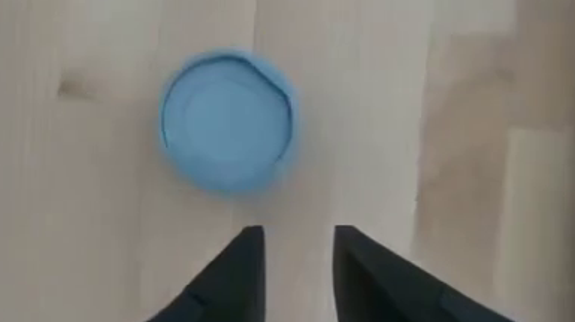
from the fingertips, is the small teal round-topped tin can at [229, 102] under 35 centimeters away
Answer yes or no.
yes
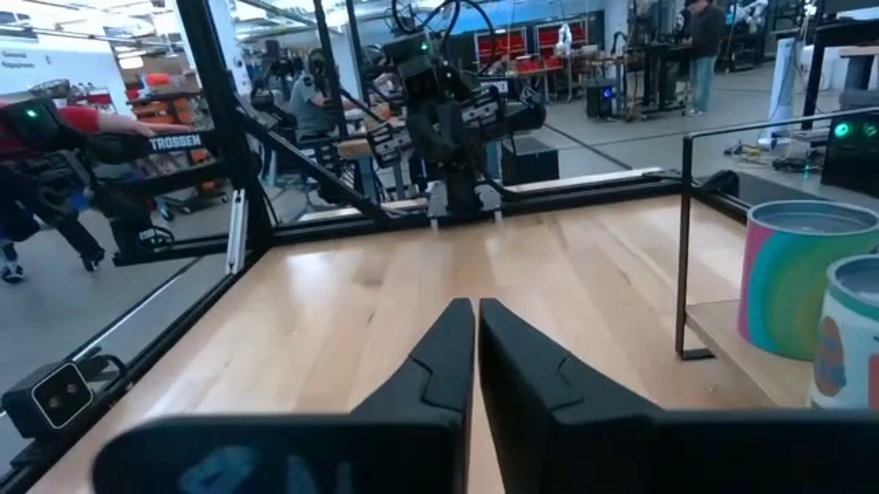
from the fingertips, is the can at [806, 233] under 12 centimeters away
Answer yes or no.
no
